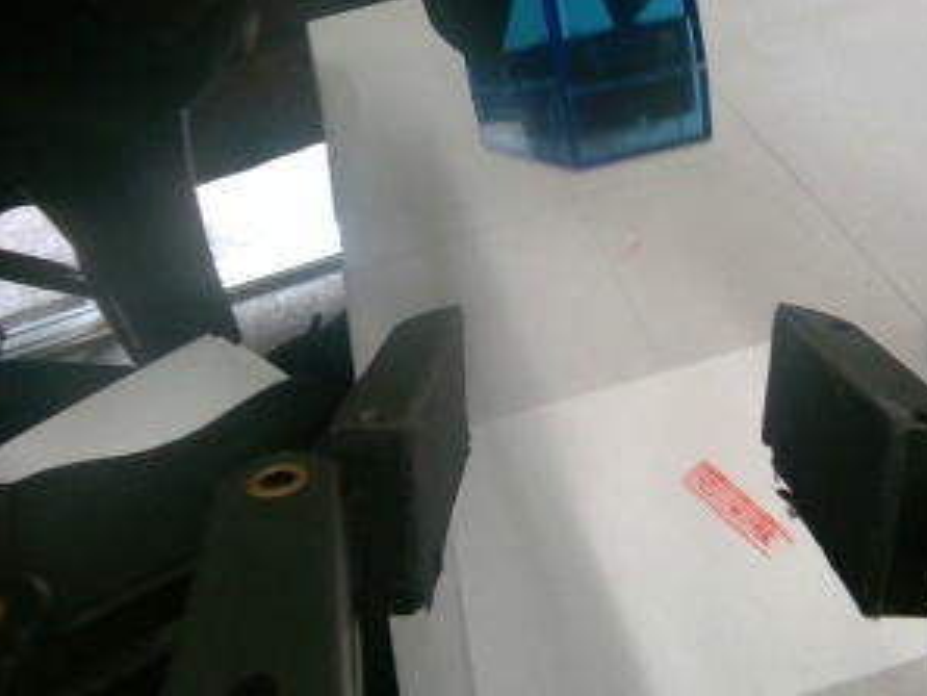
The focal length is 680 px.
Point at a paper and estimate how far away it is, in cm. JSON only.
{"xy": [207, 376], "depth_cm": 29.7}
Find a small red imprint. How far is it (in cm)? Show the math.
Location: (706, 482)
Endpoints: (693, 469), (775, 541)
Size in the image = √((775 - 693)² + (541 - 469)²) = 109 px
Physical size ≈ 3.1 cm
Distance from the camera = focal length × physical size / size in the image = 680 × 3.1 / 109 = 19.3 cm
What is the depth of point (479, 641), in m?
0.19
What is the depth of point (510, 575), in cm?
20.0
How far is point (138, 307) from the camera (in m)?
0.43
